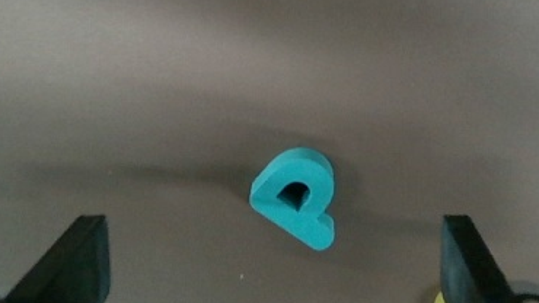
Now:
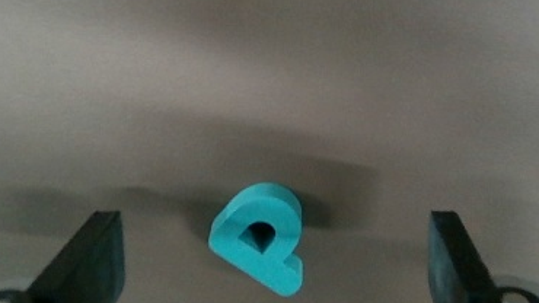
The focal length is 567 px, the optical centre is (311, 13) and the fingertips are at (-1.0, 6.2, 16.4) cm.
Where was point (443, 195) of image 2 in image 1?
[458, 168]
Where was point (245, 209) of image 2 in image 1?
[282, 170]
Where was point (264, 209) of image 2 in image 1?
[299, 170]
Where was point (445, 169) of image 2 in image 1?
[459, 144]
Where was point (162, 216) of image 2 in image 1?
[205, 176]
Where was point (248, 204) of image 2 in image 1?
[285, 166]
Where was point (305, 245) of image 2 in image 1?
[336, 204]
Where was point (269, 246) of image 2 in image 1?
[304, 204]
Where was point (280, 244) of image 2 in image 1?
[314, 202]
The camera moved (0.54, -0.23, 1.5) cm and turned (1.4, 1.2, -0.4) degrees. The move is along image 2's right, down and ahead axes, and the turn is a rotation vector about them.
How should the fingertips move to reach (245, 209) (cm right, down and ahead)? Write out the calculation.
Match in image 1: (282, 170)
Lens distortion: small
Corrected for the turn = (282, 170) rotated by (-1.4, -1.2, 0.4) degrees = (269, 185)
Parallax in x = 269 - 245 = 24 px
Pixels from centre = 269 - 311 = -42 px
Depth = (focal length * move right - pixels from centre * move ahead) / parallax = (567 * 0.54 - (-42) * 1.5) / 24 = (306.18 - (-63)) / 24 = 369.18 / 24 = 15.4 cm
Right of the camera = (x - centre x) * depth / focal length = (245 - 311) * 15.4 / 567 = -1.8 cm
Down from the camera = (y - centre y) * depth / focal length = (209 - 13) * 15.4 / 567 = 5.3 cm
Offset = (right, down, depth) - fingertips = (-1.8, 5.3, 15.4) - (-1.0, 6.2, 16.4) = (-0.8, -0.9, -1.0) cm
Between the fingers? yes
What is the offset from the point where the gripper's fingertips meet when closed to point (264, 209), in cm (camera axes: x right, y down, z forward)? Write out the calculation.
Match in image 1: (299, 170)
Lens distortion: small
Corrected for the turn = (299, 170) rotated by (-1.4, -1.2, 0.4) degrees = (286, 185)
Parallax in y = 185 - 209 = -24 px
Pixels from centre = 185 - 13 = 172 px
Depth = (focal length * move down - pixels from centre * move ahead) / parallax = (567 * (-0.23) - 172 * 1.5) / (-24) = (-130.41 - 258) / (-24) = -388.41 / (-24) = 16.2 cm
Right of the camera = (x - centre x) * depth / focal length = (264 - 311) * 16.2 / 567 = -1.3 cm
Down from the camera = (y - centre y) * depth / focal length = (209 - 13) * 16.2 / 567 = 5.6 cm
Offset = (right, down, depth) - fingertips = (-1.3, 5.6, 16.2) - (-1.0, 6.2, 16.4) = (-0.3, -0.6, -0.2) cm
Between the fingers? yes
